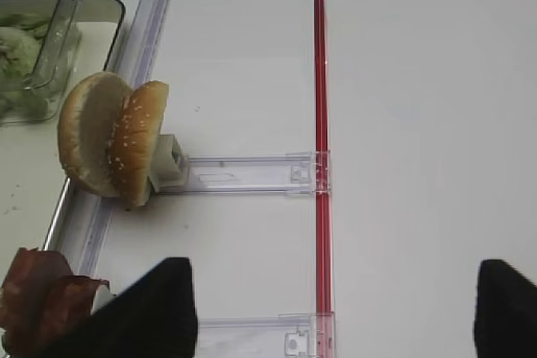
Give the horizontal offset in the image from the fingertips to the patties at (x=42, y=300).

16.3 cm left

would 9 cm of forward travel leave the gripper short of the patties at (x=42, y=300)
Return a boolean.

true

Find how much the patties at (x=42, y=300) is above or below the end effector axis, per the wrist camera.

10.5 cm down

